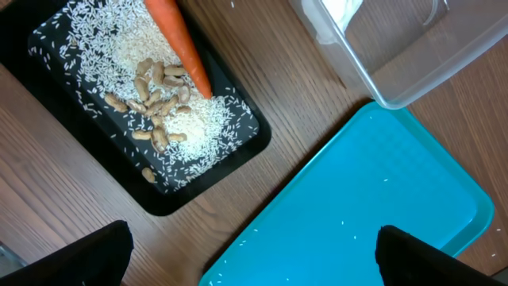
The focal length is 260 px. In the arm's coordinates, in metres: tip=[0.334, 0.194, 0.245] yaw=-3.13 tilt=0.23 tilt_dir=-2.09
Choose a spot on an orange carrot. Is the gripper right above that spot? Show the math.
Orange carrot: at (178, 44)
Where the gripper would land: (232, 119)
Gap right in the image ≈ -0.058 m
Gap up in the image ≈ 0.090 m
Image right, in the arm's axes = (cos(yaw), sin(yaw)) = (cos(-3.13), sin(-3.13)) = (-1.000, -0.012)
Image up, in the arm's axes = (-sin(yaw), cos(yaw)) = (0.012, -1.000)
Move = gap right * image right + gap up * image up = -0.058 * (-1.000, -0.012) + 0.090 * (0.012, -1.000) = (0.059, -0.089) m
Goal = tip + move = (0.334, 0.194) + (0.059, -0.089) = (0.393, 0.105) m
Distance to move = sqrt(0.059^2 + (-0.089)^2) = 0.107 m
Lined up (within 0.02 m)? 0.107 >= 0.02, so no
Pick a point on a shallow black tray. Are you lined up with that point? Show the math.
Shallow black tray: at (178, 202)
Where the gripper would land: (232, 119)
Gap right in the image ≈ -0.074 m
Gap up in the image ≈ -0.111 m
Image right, in the arm's axes = (cos(yaw), sin(yaw)) = (cos(-3.13), sin(-3.13)) = (-1.000, -0.012)
Image up, in the arm's axes = (-sin(yaw), cos(yaw)) = (0.012, -1.000)
Move = gap right * image right + gap up * image up = -0.074 * (-1.000, -0.012) + (-0.111) * (0.012, -1.000) = (0.073, 0.112) m
Goal = tip + move = (0.334, 0.194) + (0.073, 0.112) = (0.407, 0.306) m
Distance to move = sqrt(0.073^2 + 0.112^2) = 0.134 m
Lined up (within 0.02 m)? 0.134 >= 0.02, so no
